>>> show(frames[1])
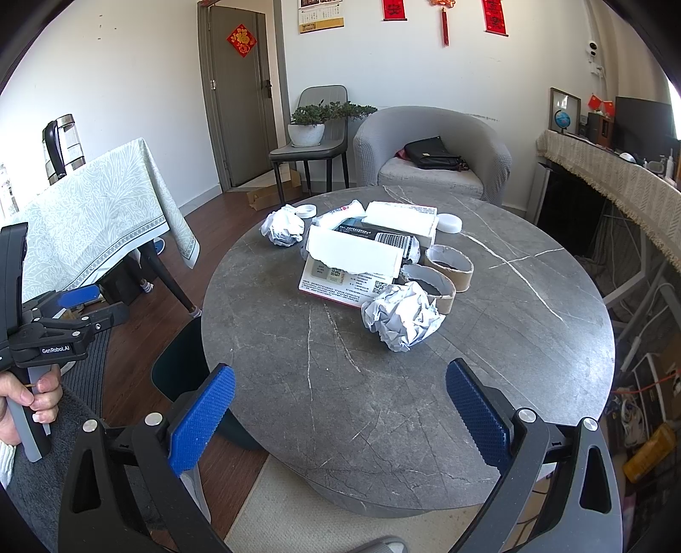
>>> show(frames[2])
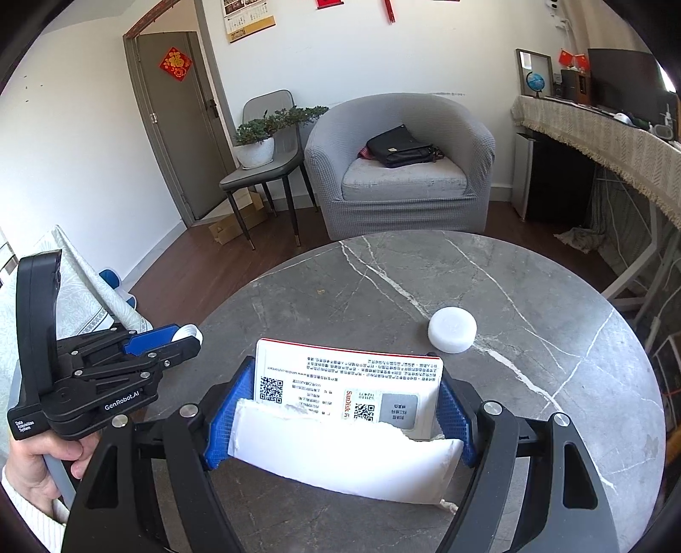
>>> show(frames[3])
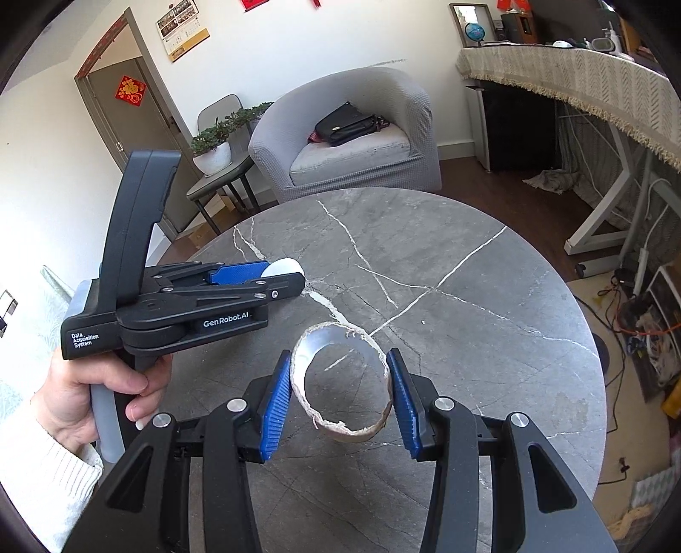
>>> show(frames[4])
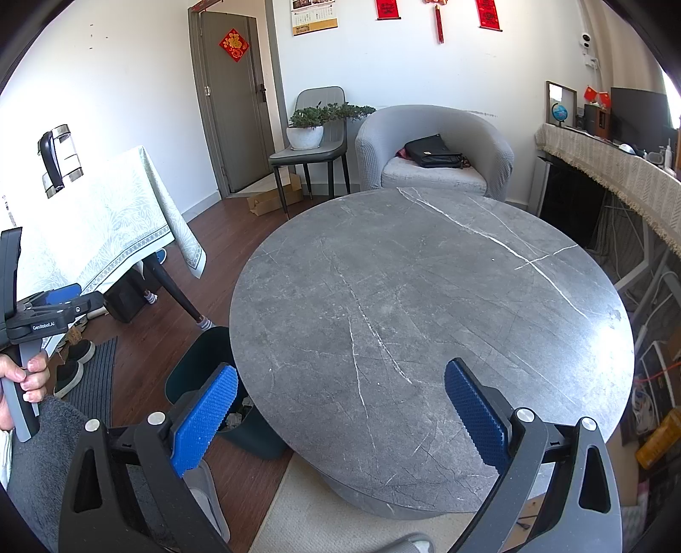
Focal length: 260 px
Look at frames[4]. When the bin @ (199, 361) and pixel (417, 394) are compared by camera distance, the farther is the bin @ (199, 361).
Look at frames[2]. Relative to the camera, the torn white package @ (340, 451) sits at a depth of 3 inches.
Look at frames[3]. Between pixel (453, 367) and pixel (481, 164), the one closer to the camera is pixel (453, 367).
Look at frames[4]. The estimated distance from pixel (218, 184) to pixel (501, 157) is 91 inches.
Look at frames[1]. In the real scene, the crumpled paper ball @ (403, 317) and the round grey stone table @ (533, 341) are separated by 5 inches, point to point.
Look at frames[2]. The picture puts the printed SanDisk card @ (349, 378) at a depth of 4 inches.
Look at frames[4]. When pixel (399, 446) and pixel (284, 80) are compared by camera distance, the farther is pixel (284, 80).
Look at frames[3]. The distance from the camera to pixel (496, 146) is 40 inches.
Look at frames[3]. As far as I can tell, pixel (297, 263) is 9 inches from the camera.
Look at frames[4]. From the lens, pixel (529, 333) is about 7 inches away.
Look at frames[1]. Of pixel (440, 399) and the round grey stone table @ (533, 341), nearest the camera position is pixel (440, 399).
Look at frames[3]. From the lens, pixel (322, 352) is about 7 inches away.
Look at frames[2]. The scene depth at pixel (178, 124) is 66 inches.
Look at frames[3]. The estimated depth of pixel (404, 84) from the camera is 29 inches.
